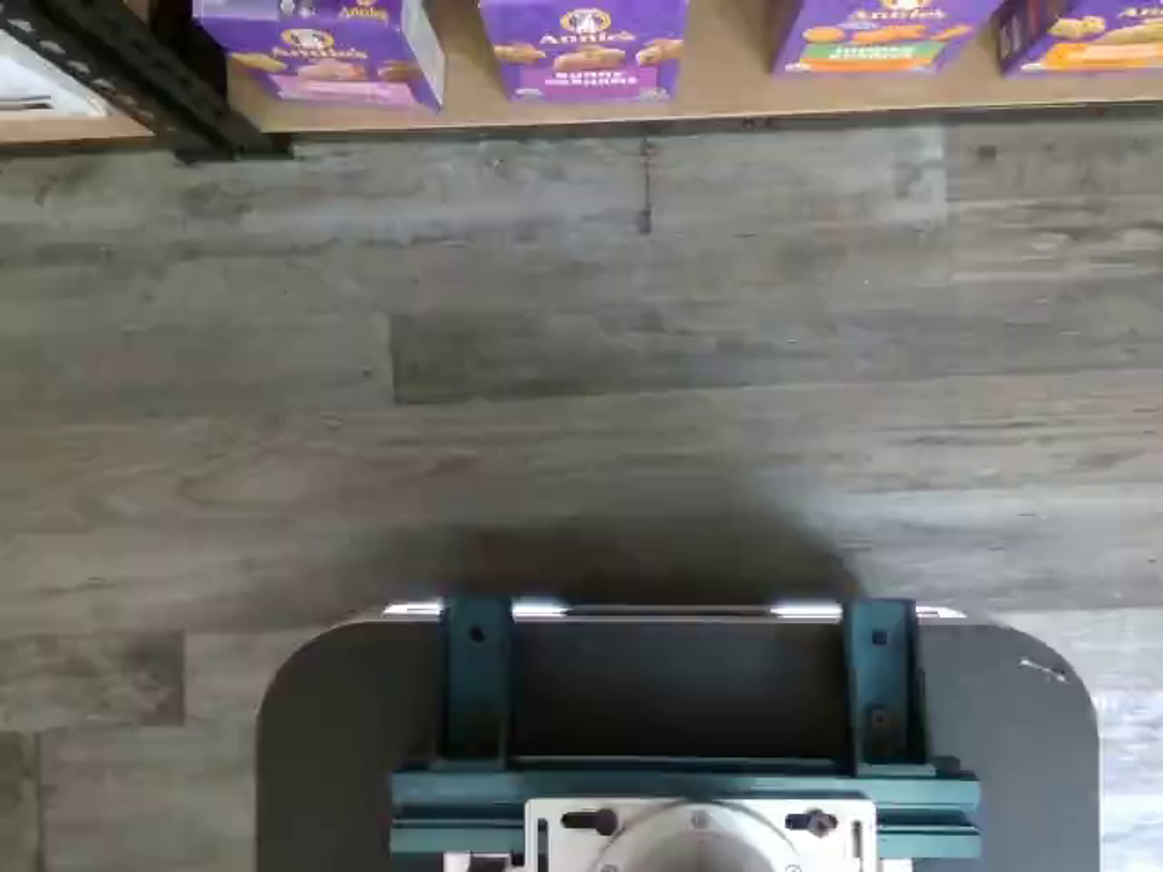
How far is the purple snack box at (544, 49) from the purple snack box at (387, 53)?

~11.2 centimeters

